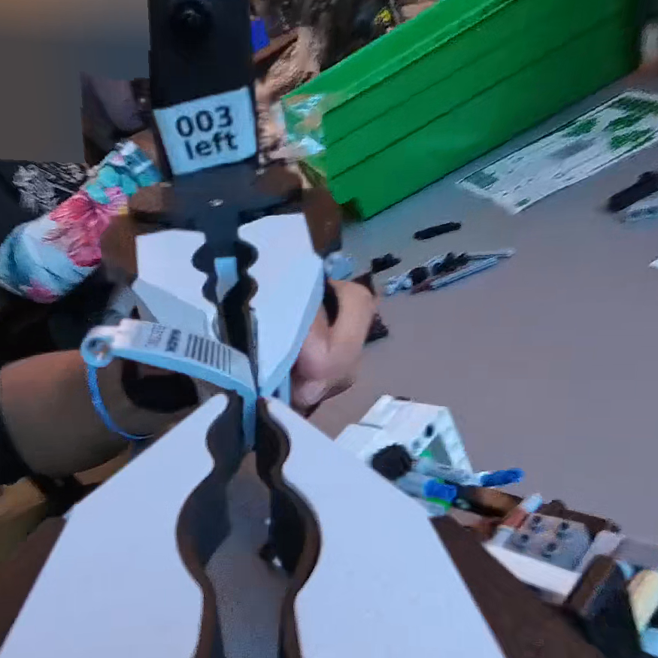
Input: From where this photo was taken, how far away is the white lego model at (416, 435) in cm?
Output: Approx. 21.3 centimeters.
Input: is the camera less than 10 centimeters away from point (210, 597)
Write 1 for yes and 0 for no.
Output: 1
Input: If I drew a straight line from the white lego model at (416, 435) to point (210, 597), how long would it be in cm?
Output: Approx. 14.6 centimeters.
